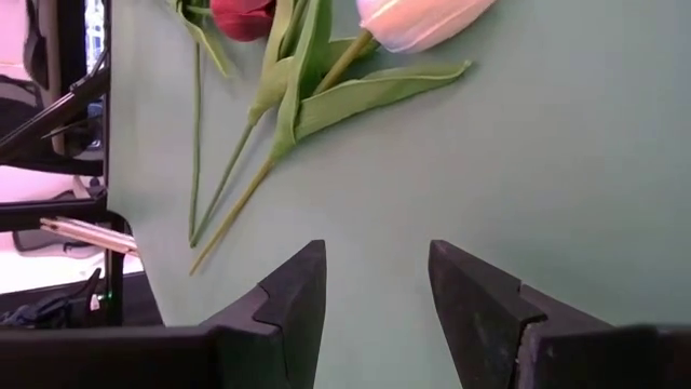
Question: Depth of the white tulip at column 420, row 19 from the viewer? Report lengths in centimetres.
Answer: 10.7

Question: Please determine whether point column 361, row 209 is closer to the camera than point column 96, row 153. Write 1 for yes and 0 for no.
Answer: 1

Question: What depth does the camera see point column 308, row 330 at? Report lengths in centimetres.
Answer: 7.5

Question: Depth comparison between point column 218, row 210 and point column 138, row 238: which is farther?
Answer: point column 138, row 238

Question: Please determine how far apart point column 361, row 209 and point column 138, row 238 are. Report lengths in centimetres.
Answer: 48.1

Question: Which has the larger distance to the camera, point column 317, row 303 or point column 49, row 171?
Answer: point column 49, row 171

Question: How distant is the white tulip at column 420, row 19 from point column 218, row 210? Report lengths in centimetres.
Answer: 22.9

